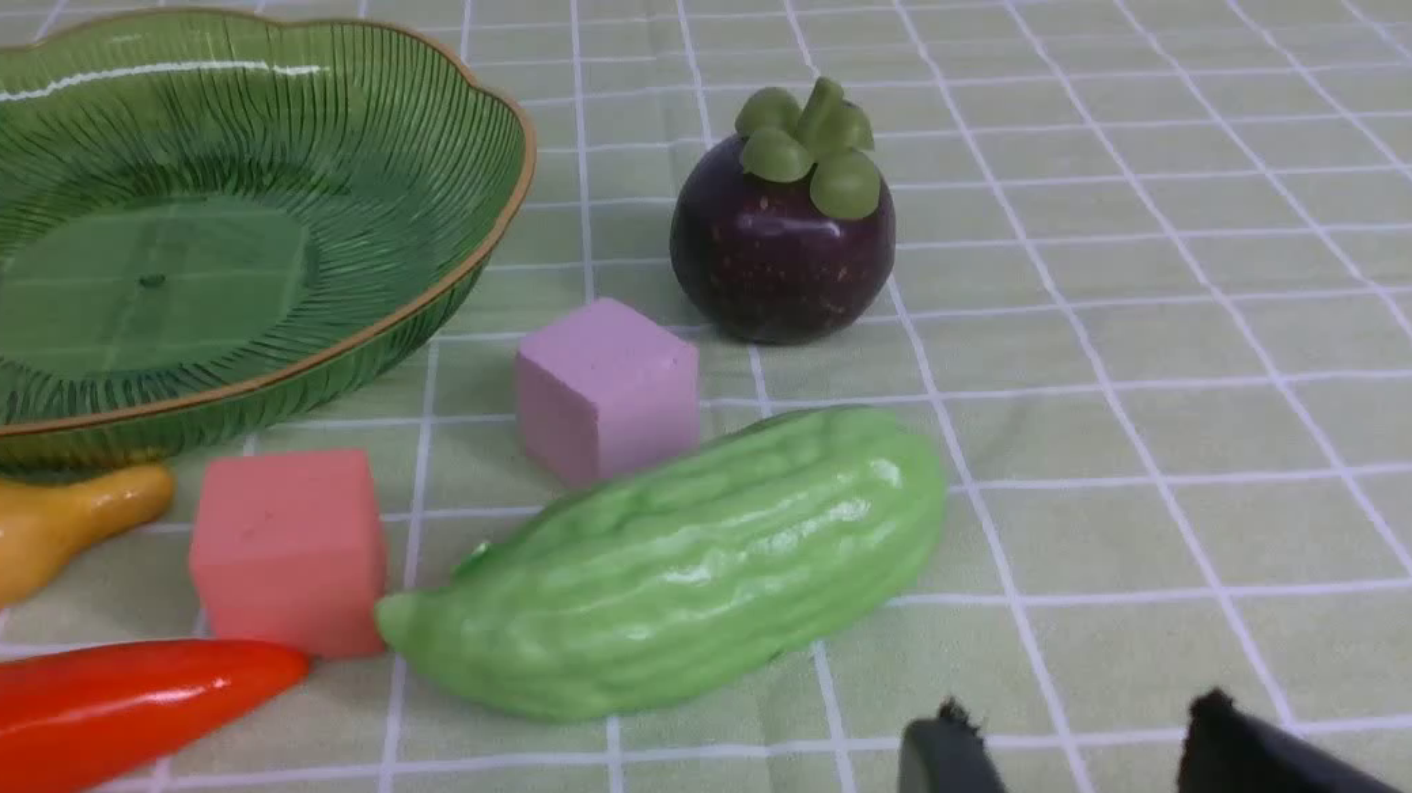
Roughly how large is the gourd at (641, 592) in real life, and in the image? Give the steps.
Real span ≈ 12.3 cm
Edge pixels: (425, 677), (944, 474)
Span in the image = √((944 − 425)² + (677 − 474)²) = 557 px
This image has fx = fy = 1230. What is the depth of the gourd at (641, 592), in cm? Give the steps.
Depth = focal length × real span / span in the image = 1230 × 12.3 / 557 = 27.2 cm
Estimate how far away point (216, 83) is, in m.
0.459
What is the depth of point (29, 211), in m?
0.437
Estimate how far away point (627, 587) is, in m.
0.246
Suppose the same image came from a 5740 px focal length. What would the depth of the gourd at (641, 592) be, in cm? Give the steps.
Depth = focal length × real span / span in the image = 5740 × 12.3 / 557 = 126.8 cm
